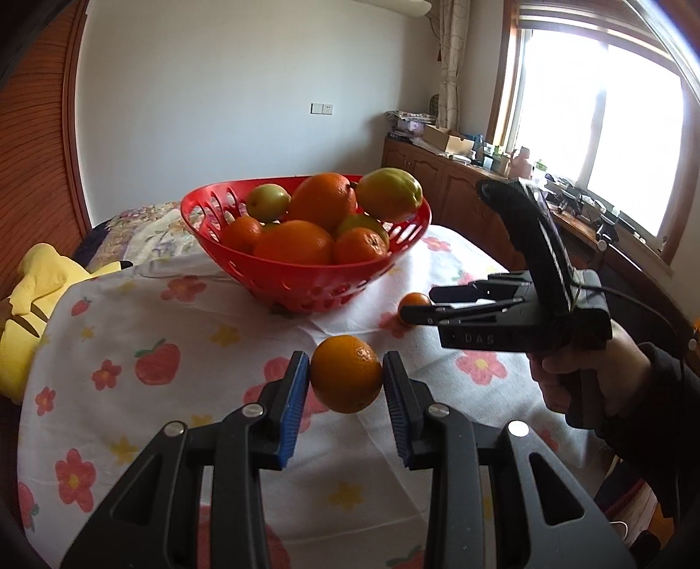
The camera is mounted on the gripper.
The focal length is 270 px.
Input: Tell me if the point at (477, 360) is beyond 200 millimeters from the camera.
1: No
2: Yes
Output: 2
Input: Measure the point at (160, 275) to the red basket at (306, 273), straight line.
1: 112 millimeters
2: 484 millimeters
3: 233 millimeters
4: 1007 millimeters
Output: 3
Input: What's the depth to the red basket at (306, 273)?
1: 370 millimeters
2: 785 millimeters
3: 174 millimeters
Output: 3
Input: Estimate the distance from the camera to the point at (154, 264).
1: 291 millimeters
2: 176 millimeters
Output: 1
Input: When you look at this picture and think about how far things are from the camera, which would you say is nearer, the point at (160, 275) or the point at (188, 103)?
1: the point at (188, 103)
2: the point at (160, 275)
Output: 2
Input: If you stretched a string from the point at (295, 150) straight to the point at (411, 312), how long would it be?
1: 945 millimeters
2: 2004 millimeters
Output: 2
